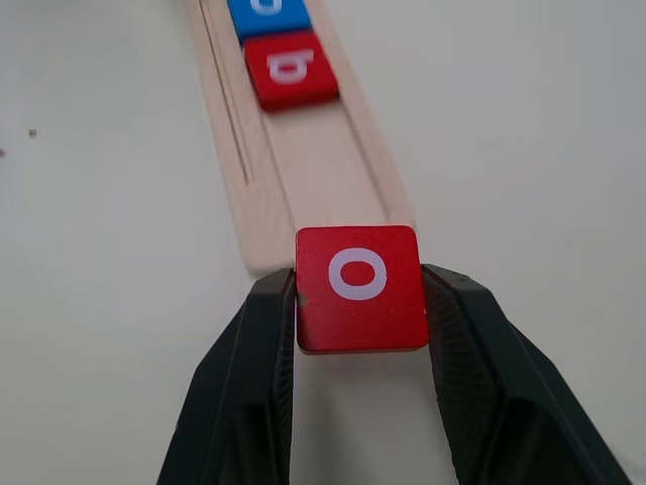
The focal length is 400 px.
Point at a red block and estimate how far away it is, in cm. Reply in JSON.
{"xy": [359, 287], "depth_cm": 9.6}
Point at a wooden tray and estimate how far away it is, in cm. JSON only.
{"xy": [306, 167], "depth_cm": 15.4}
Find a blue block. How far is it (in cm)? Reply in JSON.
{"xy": [256, 17], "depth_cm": 16.7}
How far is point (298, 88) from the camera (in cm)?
15.7
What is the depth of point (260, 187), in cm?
14.9
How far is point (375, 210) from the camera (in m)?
0.151
